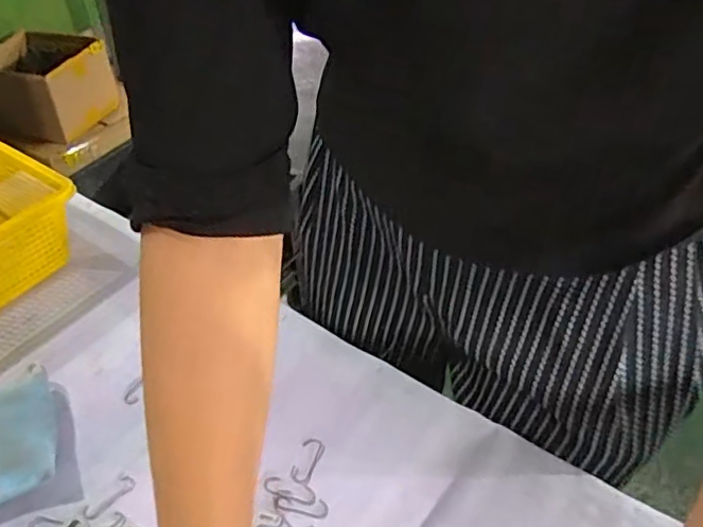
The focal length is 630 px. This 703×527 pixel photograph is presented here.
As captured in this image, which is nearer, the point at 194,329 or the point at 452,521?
the point at 194,329

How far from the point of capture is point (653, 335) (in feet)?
1.534

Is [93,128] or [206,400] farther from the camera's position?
[93,128]

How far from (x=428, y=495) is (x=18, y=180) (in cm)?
62.7

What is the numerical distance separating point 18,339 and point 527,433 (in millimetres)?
483

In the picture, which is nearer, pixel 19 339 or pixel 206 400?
pixel 206 400

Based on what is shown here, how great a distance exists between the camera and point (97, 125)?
170.8 centimetres

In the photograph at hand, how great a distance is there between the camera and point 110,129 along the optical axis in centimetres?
173.9

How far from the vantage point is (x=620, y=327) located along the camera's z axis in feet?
1.512

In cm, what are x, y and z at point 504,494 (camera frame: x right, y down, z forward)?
(11.1, 17.4, 48.6)

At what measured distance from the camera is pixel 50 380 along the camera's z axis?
1.802ft

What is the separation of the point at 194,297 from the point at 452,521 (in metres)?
0.277

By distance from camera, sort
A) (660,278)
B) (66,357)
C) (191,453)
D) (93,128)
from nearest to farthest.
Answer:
(191,453) < (660,278) < (66,357) < (93,128)

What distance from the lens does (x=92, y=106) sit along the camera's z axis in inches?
66.56

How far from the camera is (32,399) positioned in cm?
51.5

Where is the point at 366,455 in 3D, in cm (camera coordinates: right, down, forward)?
(1.0, 15.5, 50.9)

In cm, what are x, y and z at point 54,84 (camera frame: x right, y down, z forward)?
(-77.8, -46.8, 156.8)

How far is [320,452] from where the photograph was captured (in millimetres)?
508

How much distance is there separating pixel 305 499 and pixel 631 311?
0.887 ft

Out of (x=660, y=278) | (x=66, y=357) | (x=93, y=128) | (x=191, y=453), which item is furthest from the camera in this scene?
(x=93, y=128)

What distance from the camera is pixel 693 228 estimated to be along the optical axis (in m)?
0.430

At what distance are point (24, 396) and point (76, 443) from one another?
6.6 centimetres

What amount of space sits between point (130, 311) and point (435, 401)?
31.6 cm
